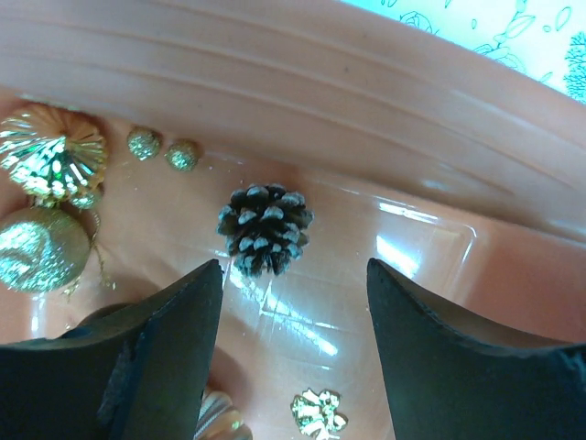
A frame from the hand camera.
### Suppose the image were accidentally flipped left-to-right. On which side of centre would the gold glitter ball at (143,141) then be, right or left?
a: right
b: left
a

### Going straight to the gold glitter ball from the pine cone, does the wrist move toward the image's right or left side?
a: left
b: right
a

